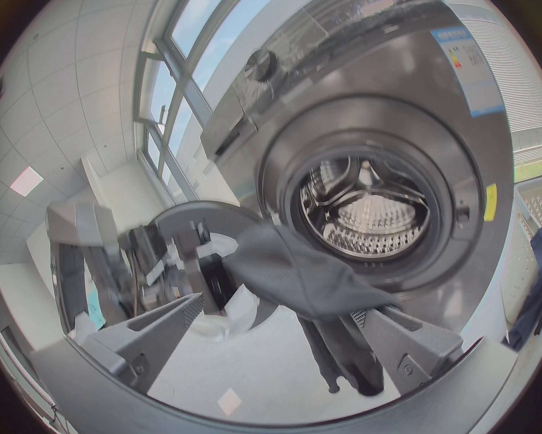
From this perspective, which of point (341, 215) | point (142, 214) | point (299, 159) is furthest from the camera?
point (142, 214)

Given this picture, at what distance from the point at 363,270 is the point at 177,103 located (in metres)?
2.32

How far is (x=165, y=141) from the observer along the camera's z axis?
2059mm

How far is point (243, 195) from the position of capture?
1.373 feet

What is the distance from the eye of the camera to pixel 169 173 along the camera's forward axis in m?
2.76

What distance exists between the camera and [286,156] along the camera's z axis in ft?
0.91

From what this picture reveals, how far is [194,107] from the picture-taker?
1165mm

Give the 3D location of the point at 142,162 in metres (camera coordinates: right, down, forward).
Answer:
(-3.154, -1.346, 2.909)

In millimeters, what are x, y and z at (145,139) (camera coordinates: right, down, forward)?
(-2846, -1766, 2602)

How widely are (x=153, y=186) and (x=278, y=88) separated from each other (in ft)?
13.45

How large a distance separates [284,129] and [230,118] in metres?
0.13

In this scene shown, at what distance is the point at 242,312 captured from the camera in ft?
1.02

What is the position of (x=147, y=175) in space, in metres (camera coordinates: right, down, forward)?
(-3.004, -1.025, 3.012)

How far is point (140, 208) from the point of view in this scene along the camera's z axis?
2.82m

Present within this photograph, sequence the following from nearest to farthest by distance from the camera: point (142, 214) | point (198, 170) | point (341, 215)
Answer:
point (341, 215) < point (198, 170) < point (142, 214)

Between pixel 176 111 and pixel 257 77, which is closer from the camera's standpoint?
pixel 257 77

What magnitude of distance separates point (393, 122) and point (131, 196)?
13.906ft

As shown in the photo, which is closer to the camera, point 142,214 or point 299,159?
point 299,159

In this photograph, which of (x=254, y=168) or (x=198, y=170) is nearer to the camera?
(x=254, y=168)

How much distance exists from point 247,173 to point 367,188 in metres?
0.40

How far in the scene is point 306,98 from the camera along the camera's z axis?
0.18 metres

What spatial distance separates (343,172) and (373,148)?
0.34 metres

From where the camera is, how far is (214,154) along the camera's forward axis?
0.38 m
